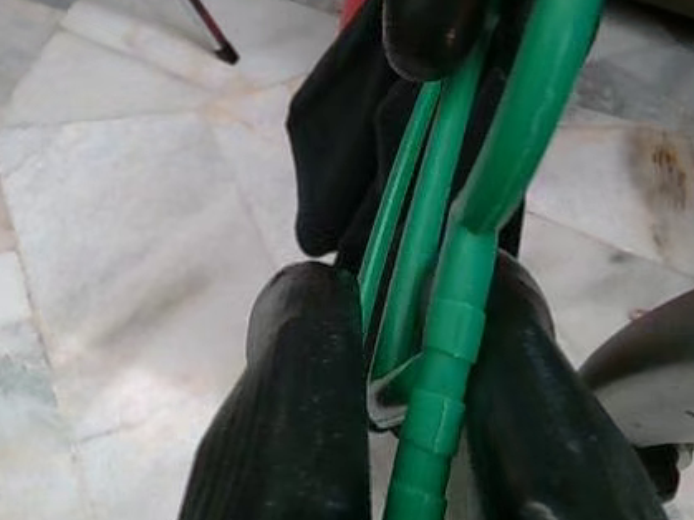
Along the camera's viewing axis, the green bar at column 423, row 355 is 2.7 in out.
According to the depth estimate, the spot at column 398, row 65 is 3.2 in from the camera.
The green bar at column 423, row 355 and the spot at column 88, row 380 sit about 33.2 in from each other.
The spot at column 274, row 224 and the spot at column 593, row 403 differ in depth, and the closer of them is the spot at column 593, row 403.
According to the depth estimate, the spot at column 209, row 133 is 40.2 in from the camera.
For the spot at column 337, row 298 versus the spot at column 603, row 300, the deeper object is the spot at column 603, row 300.
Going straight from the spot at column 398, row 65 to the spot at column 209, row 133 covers 38.5 in.
